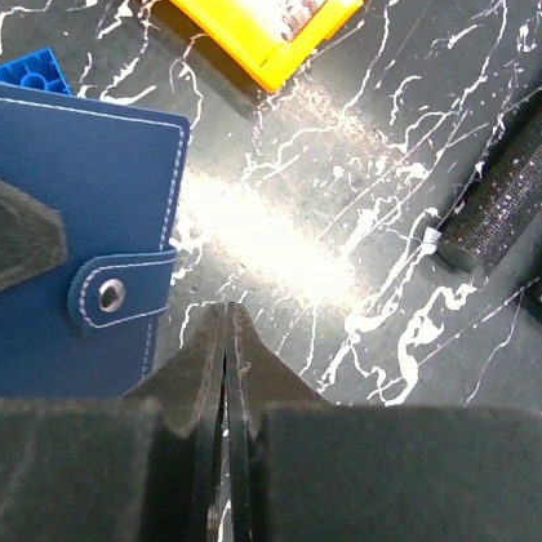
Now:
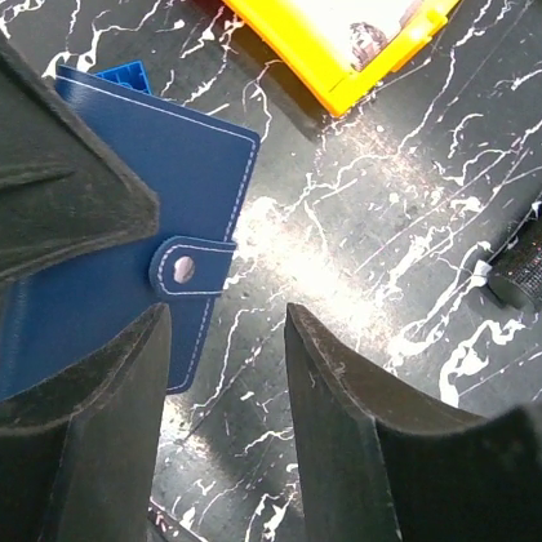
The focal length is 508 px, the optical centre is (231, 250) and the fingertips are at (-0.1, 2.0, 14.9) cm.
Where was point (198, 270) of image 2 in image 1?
[130, 292]
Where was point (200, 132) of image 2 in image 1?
[113, 126]
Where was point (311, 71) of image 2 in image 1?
[240, 45]
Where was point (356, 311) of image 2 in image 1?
[310, 293]
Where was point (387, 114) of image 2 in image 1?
[324, 83]
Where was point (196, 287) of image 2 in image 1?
[131, 311]
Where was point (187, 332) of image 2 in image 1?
[128, 363]
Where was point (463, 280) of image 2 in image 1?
[414, 249]
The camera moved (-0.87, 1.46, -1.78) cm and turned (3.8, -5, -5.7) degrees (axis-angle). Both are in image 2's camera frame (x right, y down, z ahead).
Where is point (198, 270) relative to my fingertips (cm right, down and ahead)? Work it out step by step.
In image 1: (130, 292)
Lens distortion: small
With the camera's turn undone = (130, 292) rotated by (-3.8, 5, 5.7) degrees = (170, 317)
Disparity in y = 317 - 270 = 47 px
Pixels from centre = 317 - 250 = 67 px
Depth = (focal length * move down - pixels from centre * move ahead) / disparity = (508 * 1.46 - 67 * (-1.78)) / 47 = (741.68 - (-119.26)) / 47 = 860.94 / 47 = 18.3 cm
Right of the camera = (x - centre x) * depth / focal length = (198 - 231) * 18.3 / 508 = -1.2 cm
Down from the camera = (y - centre y) * depth / focal length = (270 - 250) * 18.3 / 508 = 0.7 cm
Offset = (right, down, depth) - fingertips = (-1.2, 0.7, 18.3) - (-0.1, 2.0, 14.9) = (-1.1, -1.3, 3.4) cm
Between the fingers? no
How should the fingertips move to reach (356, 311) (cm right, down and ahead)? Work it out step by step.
In image 1: (310, 293)
Lens distortion: small
With the camera's turn undone = (310, 293) rotated by (-3.8, 5, 5.7) degrees = (350, 338)
Disparity in y = 338 - 311 = 27 px
Pixels from centre = 338 - 250 = 88 px
Depth = (focal length * move down - pixels from centre * move ahead) / disparity = (508 * 1.46 - 88 * (-1.78)) / 27 = (741.68 - (-156.64)) / 27 = 898.32 / 27 = 33.3 cm
Right of the camera = (x - centre x) * depth / focal length = (356 - 231) * 33.3 / 508 = 8.2 cm
Down from the camera = (y - centre y) * depth / focal length = (311 - 250) * 33.3 / 508 = 4.0 cm
Offset = (right, down, depth) - fingertips = (8.2, 4.0, 33.3) - (-0.1, 2.0, 14.9) = (8.3, 2.0, 18.4) cm
Between the fingers? no
